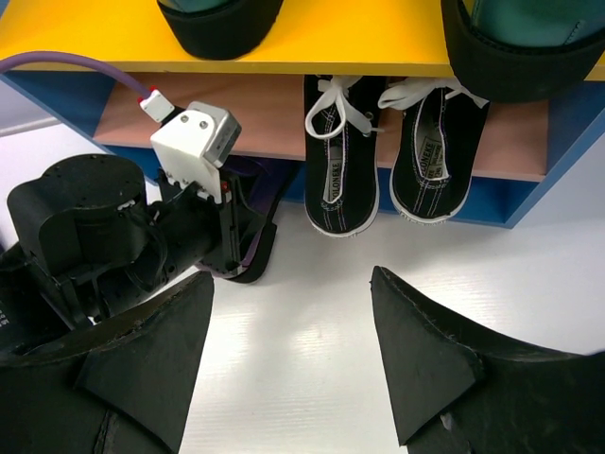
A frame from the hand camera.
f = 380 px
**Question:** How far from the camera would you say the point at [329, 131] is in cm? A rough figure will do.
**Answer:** 30 cm

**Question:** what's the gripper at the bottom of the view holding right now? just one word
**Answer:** nothing

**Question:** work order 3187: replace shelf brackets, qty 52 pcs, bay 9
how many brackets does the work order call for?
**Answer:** it calls for 52 pcs.

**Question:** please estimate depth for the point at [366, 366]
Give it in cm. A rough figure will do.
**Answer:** 43 cm

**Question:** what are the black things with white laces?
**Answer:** they're a pair of black canvas sneakers.

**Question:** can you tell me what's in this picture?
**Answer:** a robot gripper's black fingers are open in front of a colorful shelf with shoes on it, and another black robotic gripper or arm with a white block and a purple cable is on the left.

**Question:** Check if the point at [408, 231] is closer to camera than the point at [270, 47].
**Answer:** no

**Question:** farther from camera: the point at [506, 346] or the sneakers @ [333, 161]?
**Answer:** the sneakers @ [333, 161]

